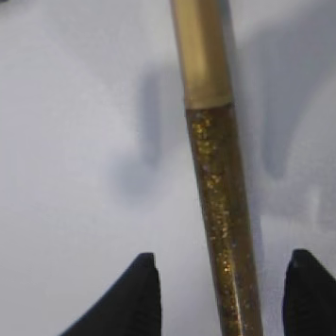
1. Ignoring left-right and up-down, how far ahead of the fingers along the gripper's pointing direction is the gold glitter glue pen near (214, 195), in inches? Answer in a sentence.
Projected onto the approach axis, the distance from the fingertips to the gold glitter glue pen near (214, 195) comes to 0.9 in.
